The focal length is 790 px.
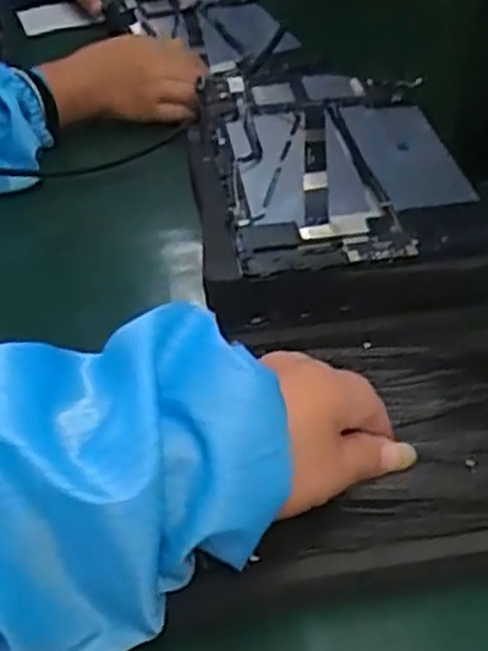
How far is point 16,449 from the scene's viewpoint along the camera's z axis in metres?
0.26

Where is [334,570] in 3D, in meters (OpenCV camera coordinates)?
(0.037, 0.101, 0.315)

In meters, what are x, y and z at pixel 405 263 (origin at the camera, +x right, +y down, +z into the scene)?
(0.086, -0.033, 0.419)

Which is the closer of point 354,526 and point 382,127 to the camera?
point 354,526

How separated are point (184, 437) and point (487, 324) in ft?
0.71

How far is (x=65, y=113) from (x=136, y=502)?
1.513 ft

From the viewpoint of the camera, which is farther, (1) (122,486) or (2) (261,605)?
(2) (261,605)

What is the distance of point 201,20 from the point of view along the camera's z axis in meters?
0.80

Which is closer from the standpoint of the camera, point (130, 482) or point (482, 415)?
point (130, 482)

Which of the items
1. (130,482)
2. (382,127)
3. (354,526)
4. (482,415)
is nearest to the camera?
(130,482)

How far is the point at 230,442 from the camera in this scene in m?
0.27

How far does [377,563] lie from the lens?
317 mm

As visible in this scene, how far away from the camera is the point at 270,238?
439mm

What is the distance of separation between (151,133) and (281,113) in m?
0.13

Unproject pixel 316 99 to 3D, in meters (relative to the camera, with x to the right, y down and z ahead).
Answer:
(0.051, -0.156, 0.563)

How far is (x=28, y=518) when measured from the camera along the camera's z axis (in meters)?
0.27

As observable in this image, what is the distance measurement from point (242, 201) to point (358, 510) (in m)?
0.20

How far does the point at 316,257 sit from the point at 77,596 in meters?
0.21

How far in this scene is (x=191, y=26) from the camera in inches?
31.20

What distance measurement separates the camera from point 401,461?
35.5 cm

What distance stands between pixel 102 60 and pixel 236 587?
1.524ft

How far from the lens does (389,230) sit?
43.9 centimetres

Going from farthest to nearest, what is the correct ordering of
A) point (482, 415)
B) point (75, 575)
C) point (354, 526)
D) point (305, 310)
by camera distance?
point (305, 310)
point (482, 415)
point (354, 526)
point (75, 575)
